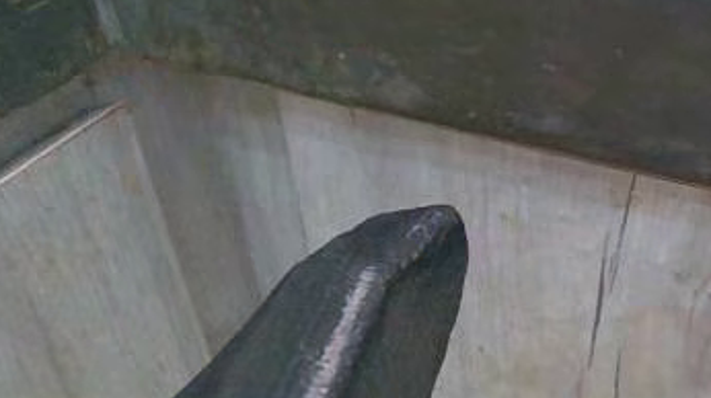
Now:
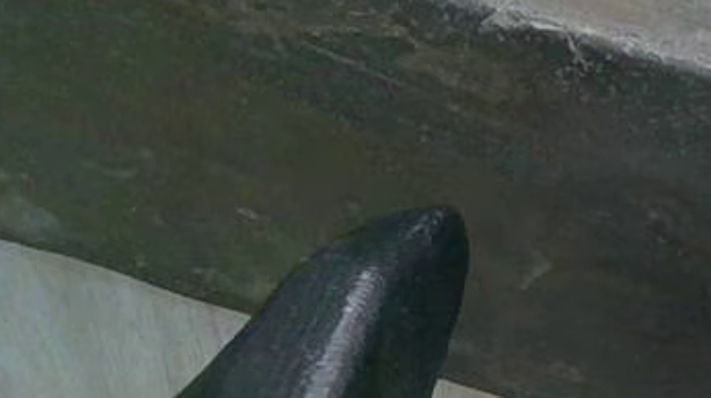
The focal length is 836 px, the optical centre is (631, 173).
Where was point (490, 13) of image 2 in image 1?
out of view
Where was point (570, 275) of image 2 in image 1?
out of view
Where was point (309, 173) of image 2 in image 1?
[592, 32]
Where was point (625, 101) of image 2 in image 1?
out of view
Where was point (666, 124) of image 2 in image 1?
out of view
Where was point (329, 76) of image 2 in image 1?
out of view
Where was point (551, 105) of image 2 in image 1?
out of view
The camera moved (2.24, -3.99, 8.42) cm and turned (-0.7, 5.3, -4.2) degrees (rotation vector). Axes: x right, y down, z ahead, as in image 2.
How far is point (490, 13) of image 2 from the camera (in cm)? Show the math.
In image 1: out of view, so can't triangulate
Estimated depth ≈ 10.5 cm
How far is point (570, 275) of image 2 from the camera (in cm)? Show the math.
In image 1: out of view, so can't triangulate
Estimated depth ≈ 12.8 cm
